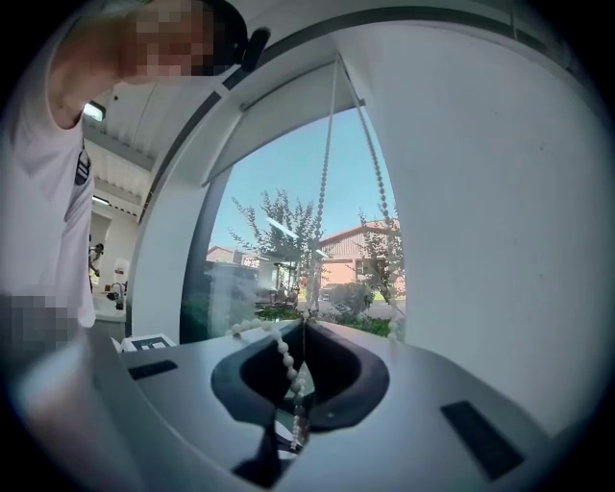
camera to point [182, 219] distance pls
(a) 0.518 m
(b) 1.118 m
(a)
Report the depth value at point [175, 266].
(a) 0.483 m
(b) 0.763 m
(a)
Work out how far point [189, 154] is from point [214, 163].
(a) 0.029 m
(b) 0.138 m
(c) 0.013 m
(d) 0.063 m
(b)
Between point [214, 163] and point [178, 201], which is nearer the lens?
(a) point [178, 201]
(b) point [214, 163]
(a)
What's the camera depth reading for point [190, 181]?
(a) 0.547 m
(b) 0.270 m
(a)
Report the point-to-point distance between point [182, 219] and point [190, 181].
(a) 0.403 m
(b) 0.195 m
(b)
